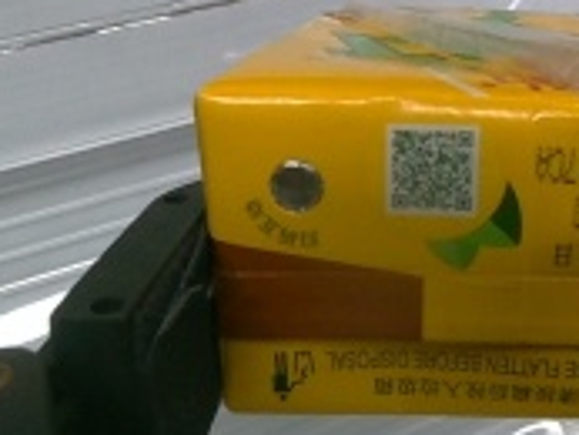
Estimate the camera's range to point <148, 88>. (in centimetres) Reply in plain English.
Maybe 25.8 centimetres.

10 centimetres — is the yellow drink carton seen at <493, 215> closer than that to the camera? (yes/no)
yes

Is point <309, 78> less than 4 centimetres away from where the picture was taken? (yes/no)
no

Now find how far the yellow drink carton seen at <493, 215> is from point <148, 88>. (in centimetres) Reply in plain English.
Just about 19.9 centimetres.

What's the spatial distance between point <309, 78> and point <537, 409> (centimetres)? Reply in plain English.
4.7 centimetres

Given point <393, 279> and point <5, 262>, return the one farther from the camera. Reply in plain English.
The more distant is point <5, 262>.

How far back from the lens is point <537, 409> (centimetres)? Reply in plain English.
Depth: 8.5 centimetres.

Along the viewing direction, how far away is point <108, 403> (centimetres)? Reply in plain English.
About 7.3 centimetres.

